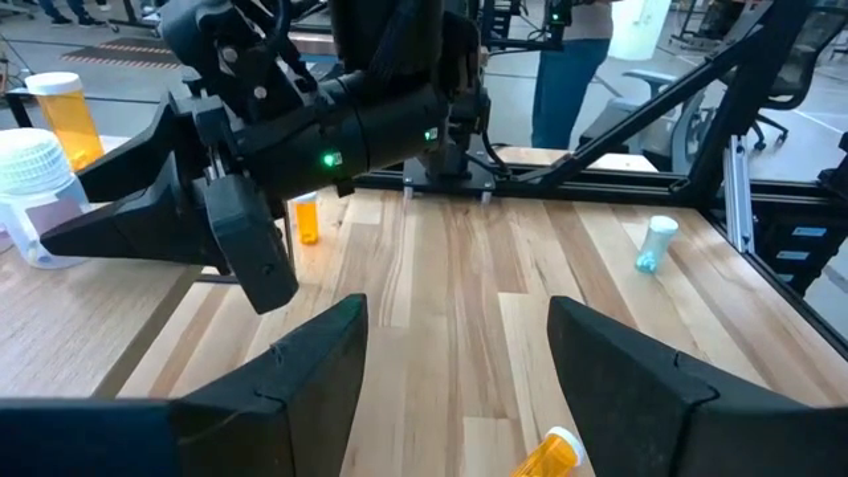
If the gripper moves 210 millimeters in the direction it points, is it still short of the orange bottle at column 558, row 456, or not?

No.

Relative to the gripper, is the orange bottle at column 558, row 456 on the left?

No.

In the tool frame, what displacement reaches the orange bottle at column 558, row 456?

78 millimeters to the right, 177 millimeters down, 123 millimeters forward.

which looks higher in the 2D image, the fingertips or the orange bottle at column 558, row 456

The fingertips.

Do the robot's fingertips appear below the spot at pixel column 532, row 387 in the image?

No.

